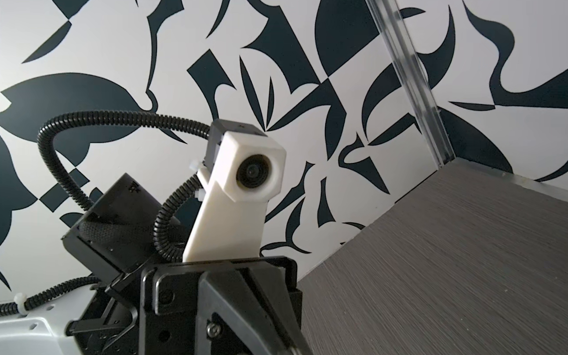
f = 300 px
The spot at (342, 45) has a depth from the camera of 0.614 meters.
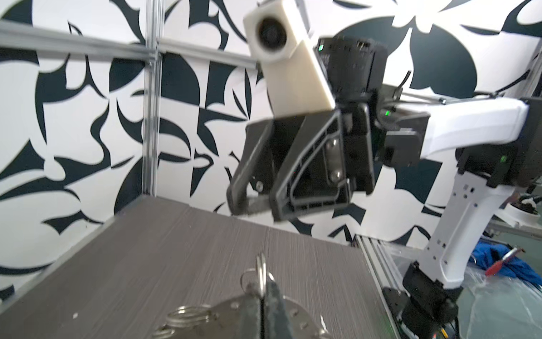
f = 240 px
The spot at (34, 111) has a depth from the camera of 0.406 meters.
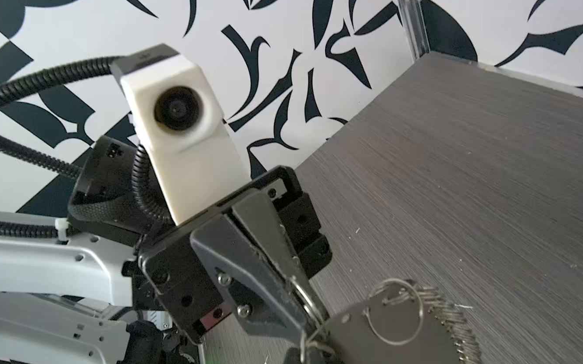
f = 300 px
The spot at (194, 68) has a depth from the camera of 0.129 meters.
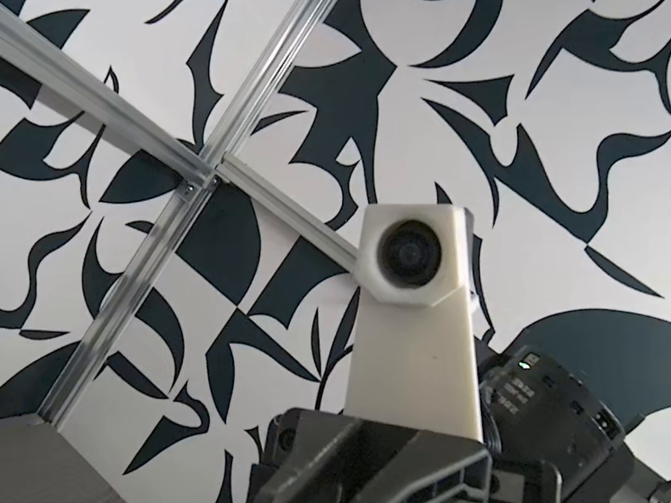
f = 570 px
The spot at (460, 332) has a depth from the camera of 0.194 meters.
